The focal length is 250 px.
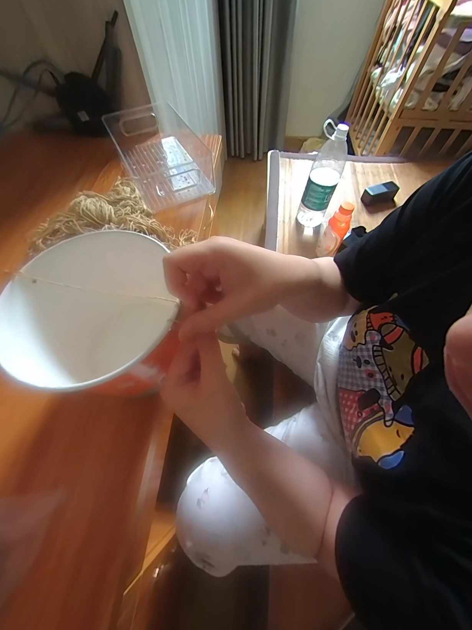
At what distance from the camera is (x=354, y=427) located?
0.317m

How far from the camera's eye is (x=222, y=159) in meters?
1.728

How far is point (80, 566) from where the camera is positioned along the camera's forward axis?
0.272 metres

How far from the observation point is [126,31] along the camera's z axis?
457 mm

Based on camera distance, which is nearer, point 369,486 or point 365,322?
point 369,486

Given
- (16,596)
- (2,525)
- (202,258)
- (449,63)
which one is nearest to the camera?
(202,258)

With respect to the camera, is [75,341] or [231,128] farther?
[231,128]

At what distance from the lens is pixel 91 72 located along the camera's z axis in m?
0.517

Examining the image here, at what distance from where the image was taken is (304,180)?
1.148 meters

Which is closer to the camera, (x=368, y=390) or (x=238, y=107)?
(x=368, y=390)

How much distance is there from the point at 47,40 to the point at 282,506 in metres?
0.911

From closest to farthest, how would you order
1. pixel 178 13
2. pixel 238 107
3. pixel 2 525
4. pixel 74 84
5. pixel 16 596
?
pixel 16 596 → pixel 2 525 → pixel 74 84 → pixel 178 13 → pixel 238 107

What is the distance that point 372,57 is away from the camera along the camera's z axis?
115.7 cm

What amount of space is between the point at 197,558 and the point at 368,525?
27.9cm

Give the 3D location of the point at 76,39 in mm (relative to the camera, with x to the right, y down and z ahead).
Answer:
(-320, -556, 474)

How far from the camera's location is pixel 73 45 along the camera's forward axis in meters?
0.484

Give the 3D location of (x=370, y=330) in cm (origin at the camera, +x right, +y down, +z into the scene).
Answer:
(17.2, 1.8, 31.3)

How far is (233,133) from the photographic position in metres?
1.641

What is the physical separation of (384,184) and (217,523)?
114.1 centimetres

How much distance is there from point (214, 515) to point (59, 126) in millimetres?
919

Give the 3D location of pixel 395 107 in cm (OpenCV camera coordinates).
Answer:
(68.8, -90.2, 101.1)

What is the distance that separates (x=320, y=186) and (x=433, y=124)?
0.731 m

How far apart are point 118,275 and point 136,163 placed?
1.273 feet
